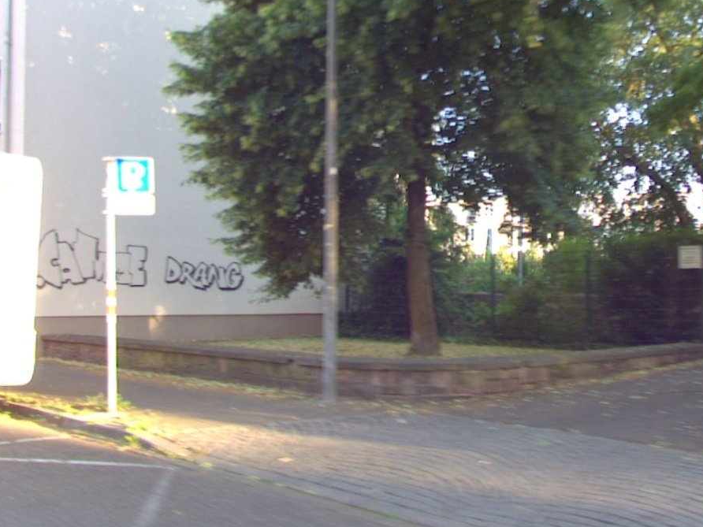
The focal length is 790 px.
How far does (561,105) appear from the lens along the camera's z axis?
11.4m

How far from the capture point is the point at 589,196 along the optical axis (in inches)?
586

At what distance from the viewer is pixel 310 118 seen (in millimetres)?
11661

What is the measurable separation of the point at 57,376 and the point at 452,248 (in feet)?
33.3

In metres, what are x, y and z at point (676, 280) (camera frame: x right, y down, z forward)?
(6.47, 0.32, 15.11)

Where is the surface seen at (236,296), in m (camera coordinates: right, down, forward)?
(-2.84, 0.80, 19.93)

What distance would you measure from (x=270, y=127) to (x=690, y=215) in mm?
22359

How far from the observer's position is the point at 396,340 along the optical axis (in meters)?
20.1

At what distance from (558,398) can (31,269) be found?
6.66m

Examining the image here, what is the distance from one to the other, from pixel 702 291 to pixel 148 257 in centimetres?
1227

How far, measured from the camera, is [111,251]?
701 inches

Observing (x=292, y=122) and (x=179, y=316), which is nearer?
(x=292, y=122)

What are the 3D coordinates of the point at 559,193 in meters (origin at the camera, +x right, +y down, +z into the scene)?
(3.77, -1.23, 13.94)

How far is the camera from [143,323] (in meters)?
18.3

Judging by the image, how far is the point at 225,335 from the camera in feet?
64.8

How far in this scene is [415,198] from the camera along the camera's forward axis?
45.2 feet

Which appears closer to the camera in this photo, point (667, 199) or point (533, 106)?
point (533, 106)

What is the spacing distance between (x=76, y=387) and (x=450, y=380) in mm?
5898

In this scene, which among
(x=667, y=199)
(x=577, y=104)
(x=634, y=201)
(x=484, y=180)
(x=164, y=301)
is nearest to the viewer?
(x=577, y=104)

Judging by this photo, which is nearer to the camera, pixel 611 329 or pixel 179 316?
pixel 611 329

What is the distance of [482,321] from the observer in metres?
20.4

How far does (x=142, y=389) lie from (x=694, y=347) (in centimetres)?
930

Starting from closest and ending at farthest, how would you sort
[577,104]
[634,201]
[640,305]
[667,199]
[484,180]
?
[577,104], [484,180], [640,305], [667,199], [634,201]
